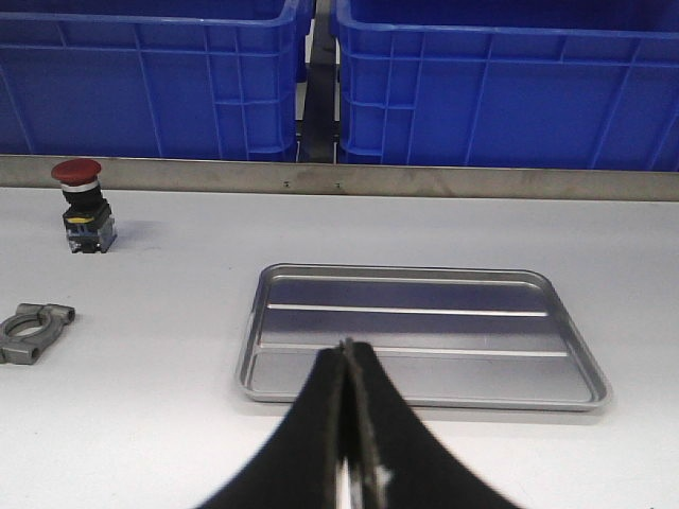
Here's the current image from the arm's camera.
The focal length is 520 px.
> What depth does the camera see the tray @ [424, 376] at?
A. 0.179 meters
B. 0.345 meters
B
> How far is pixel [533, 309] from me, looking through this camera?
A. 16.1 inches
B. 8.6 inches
A
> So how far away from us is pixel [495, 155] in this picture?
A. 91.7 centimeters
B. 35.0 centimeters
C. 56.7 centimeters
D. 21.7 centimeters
C
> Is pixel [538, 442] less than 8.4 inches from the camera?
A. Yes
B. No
B
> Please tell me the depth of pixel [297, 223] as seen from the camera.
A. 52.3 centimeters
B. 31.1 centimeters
A
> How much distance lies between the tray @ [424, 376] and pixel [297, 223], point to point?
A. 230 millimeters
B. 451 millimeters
A
